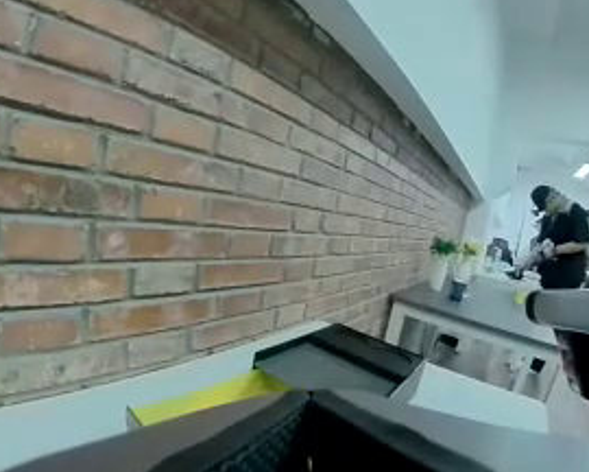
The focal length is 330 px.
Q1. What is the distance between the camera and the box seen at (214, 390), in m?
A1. About 0.429 m.

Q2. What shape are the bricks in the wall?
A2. Rectangular

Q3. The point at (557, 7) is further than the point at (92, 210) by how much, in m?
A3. About 1.586 m.

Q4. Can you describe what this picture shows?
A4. A tilted view of a room with a long brick wall, open box-like containers in front of it, a table with plants in white vases, and a person in dark clothes standing in the background.

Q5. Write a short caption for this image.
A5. Brick-walled room with plants on a table

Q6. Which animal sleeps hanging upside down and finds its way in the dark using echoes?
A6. Many bats sleep hanging upside down and use echoes to find their way in the dark.

